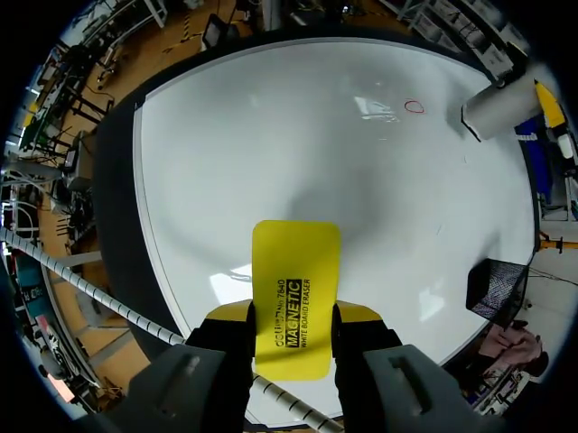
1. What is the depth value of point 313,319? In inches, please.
3.5 inches or so.
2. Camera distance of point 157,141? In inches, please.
Looks like 7.0 inches.
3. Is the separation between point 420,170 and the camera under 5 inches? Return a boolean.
False
